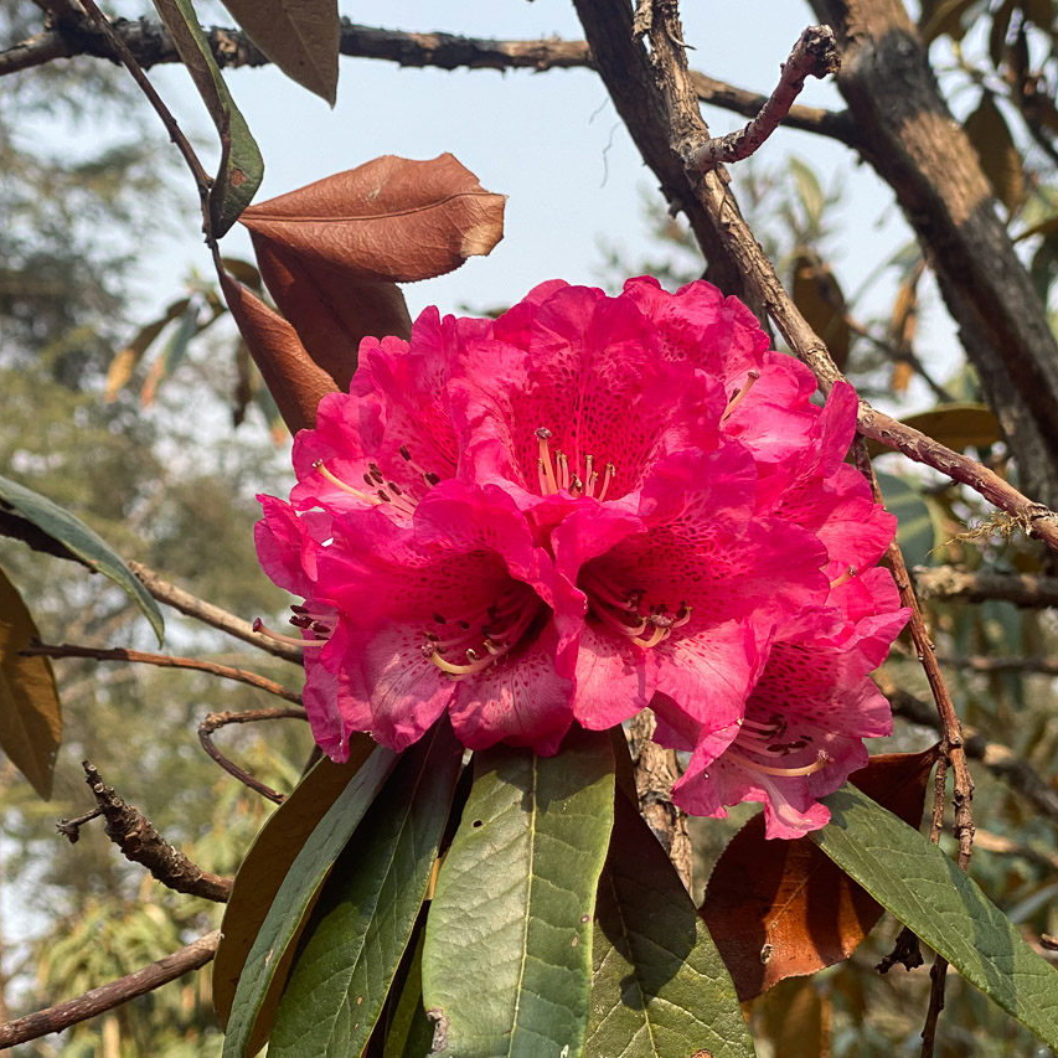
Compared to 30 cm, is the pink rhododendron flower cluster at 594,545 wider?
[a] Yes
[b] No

b

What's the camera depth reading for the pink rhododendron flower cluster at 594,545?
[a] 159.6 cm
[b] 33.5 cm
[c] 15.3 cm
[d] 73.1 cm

b

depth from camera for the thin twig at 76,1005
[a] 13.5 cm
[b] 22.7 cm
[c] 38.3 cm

c

